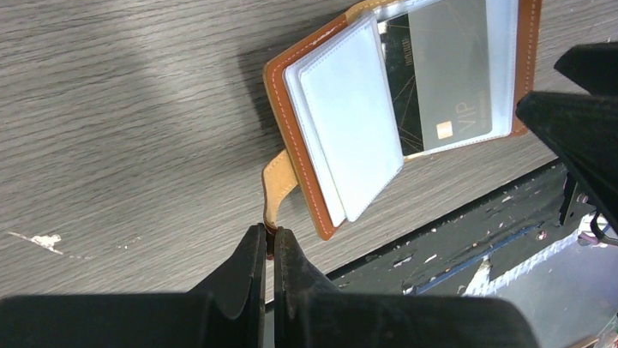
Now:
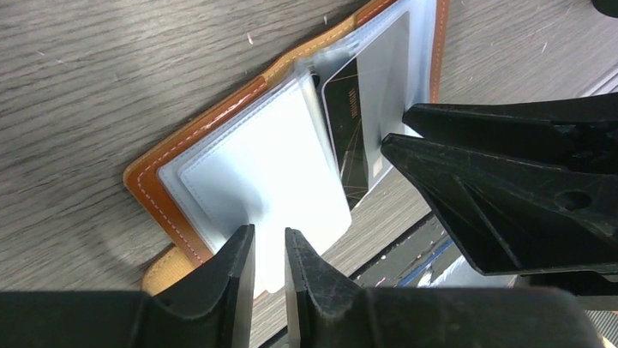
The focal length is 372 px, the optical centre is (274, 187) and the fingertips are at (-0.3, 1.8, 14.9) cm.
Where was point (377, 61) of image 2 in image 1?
[431, 23]
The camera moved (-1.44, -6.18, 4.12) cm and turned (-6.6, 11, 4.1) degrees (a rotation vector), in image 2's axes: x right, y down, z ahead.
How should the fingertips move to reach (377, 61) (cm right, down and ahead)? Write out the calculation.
Match in image 1: (431, 23)
Lens distortion: small
Corrected for the turn = (431, 23) rotated by (6.6, -11, -4.1) degrees = (346, -28)
Parallax in y = -28 - 61 = -89 px
Pixels from centre = -28 - 187 = -215 px
Depth = (focal length * move down - pixels from centre * move ahead) / parallax = (372 * (-6.18) - (-215) * 4.12) / (-89) = (-2298.96 - (-885.8)) / (-89) = -1413.16 / (-89) = 15.9 cm
Right of the camera = (x - centre x) * depth / focal length = (377 - 274) * 15.9 / 372 = 4.4 cm
Down from the camera = (y - centre y) * depth / focal length = (61 - 187) * 15.9 / 372 = -5.4 cm
Offset = (right, down, depth) - fingertips = (4.4, -5.4, 15.9) - (-0.3, 1.8, 14.9) = (4.7, -7.2, 1.0) cm
If I closed now, would that point be between the fingertips? no
